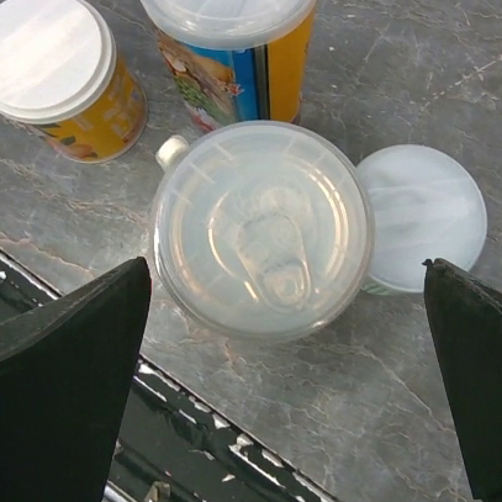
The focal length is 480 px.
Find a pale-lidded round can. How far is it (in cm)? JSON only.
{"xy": [48, 68], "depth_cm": 22.0}
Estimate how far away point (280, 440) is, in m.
0.260
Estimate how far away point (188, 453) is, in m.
0.257
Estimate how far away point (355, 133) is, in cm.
29.5
